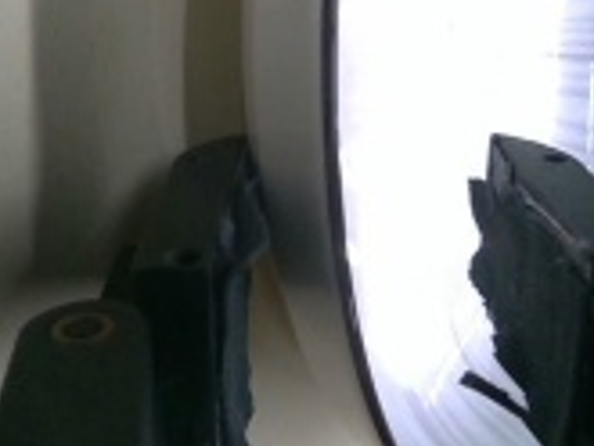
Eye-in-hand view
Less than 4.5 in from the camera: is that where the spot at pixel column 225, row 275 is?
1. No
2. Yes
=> 2
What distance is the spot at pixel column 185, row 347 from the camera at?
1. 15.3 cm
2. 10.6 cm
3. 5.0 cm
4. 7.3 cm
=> 4
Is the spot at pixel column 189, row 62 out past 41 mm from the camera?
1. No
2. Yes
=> 2
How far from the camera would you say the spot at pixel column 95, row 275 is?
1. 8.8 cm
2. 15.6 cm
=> 1
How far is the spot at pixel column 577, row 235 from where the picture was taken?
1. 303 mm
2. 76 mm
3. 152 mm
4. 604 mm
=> 2
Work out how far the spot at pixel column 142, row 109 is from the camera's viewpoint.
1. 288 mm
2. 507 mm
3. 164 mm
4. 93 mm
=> 4
